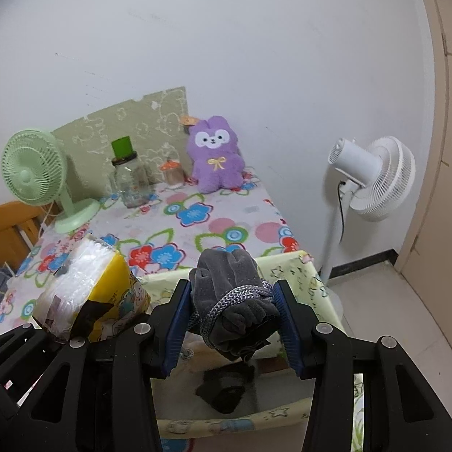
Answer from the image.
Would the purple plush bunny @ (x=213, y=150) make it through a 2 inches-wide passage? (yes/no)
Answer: No
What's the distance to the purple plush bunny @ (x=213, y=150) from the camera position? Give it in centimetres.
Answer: 53.7 centimetres
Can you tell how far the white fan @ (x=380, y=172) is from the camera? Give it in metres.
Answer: 0.536 metres
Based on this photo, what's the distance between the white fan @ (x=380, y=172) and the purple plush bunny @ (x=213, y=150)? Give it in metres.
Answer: 0.482 metres
